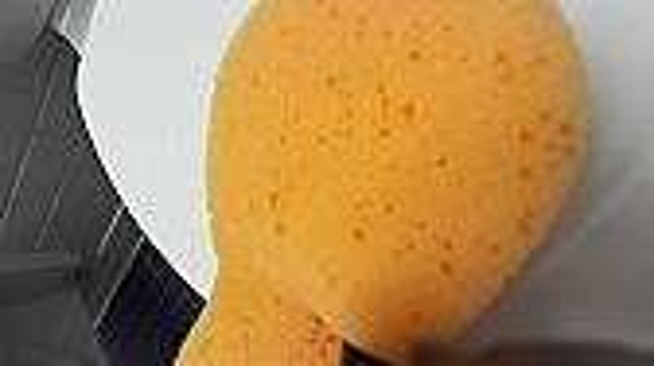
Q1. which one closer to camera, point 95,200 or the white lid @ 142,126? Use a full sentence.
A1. Point 95,200 and the white lid @ 142,126 differ in depth, and the closer of them is the white lid @ 142,126.

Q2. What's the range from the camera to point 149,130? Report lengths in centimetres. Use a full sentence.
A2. Looking through the camera, point 149,130 is about 24.5cm away.

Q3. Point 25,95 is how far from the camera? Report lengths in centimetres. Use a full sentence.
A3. Point 25,95 has a depth from the camera of 56.6cm.

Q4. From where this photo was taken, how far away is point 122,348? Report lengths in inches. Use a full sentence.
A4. The distance from the camera to point 122,348 is 41.3in.

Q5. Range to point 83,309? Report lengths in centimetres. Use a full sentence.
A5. Relative to the camera, point 83,309 sits at a depth of 88.5cm.

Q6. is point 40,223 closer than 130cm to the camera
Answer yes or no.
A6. yes

